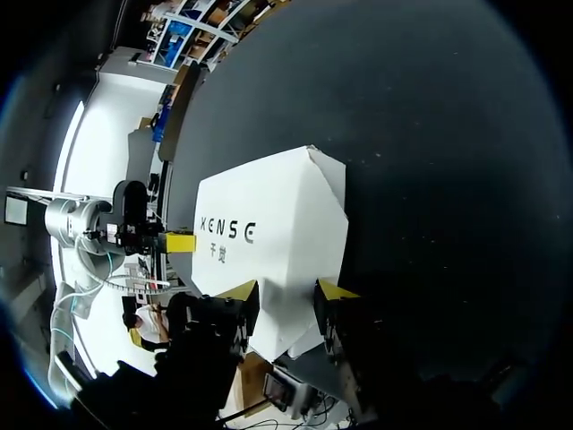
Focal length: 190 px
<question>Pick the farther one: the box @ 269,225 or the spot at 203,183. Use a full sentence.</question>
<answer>As for the box @ 269,225 and the spot at 203,183, the farther away is the spot at 203,183.</answer>
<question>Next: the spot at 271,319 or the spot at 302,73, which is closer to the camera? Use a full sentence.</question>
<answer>Checking the spot at 271,319 against the spot at 302,73, the one with less depth is the spot at 271,319.</answer>
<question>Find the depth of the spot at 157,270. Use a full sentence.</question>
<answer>The spot at 157,270 appears at a camera distance of 1049 mm.</answer>
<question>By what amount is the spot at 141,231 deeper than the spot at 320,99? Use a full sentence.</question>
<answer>The extra depth of the spot at 141,231 over the spot at 320,99 is 66 mm.</answer>
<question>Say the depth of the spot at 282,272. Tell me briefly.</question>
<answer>The depth at the spot at 282,272 is 107 mm.</answer>
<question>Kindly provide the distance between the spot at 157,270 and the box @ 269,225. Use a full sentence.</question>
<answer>Going straight from the spot at 157,270 to the box @ 269,225 covers 1355 mm.</answer>
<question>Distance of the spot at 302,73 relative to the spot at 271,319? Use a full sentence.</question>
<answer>Measured point to point, the spot at 271,319 and the spot at 302,73 are 241 mm apart.</answer>
